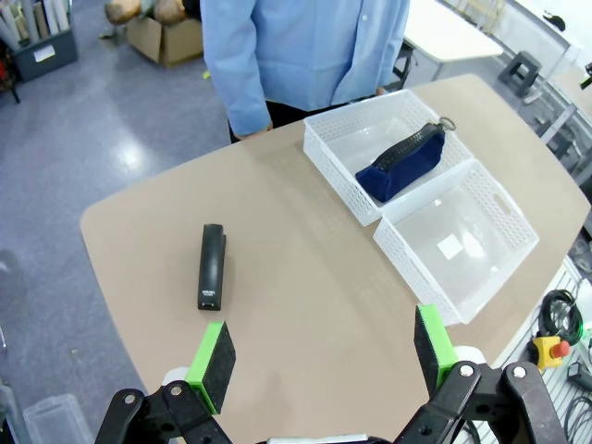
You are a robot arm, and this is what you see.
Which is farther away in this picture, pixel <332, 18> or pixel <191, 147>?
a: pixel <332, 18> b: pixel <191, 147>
b
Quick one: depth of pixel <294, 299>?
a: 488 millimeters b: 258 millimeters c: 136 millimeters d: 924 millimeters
a
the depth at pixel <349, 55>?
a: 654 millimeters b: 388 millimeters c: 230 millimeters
a
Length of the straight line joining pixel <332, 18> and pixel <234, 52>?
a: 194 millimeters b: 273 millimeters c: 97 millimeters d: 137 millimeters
a
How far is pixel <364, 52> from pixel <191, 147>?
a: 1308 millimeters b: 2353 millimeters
a
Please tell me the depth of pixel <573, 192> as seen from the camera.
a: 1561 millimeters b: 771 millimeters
b
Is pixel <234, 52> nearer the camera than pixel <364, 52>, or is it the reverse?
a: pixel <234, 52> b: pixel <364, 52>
a
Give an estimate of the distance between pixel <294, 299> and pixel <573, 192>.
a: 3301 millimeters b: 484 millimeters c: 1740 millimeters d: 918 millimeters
d
